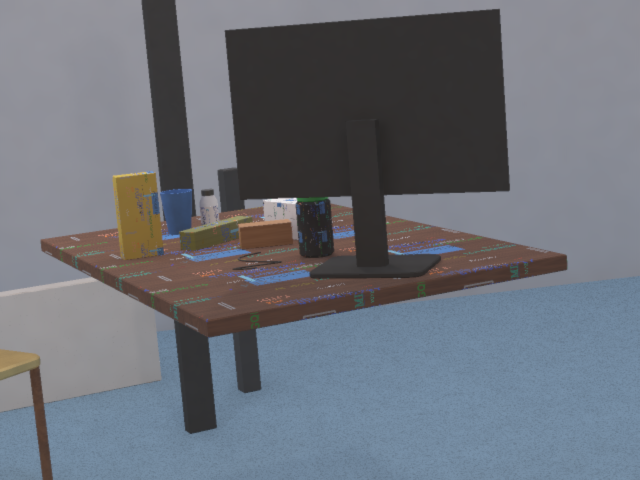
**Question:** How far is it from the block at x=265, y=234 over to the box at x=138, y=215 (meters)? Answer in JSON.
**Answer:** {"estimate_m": 0.27}

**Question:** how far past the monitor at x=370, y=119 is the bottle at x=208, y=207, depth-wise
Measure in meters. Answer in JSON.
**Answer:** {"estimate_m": 0.66}

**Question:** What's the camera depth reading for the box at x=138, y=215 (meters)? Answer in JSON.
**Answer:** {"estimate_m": 2.79}

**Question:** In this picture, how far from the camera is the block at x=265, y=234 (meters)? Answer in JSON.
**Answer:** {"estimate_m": 2.81}

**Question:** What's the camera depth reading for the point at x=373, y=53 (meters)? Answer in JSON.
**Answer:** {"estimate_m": 2.41}

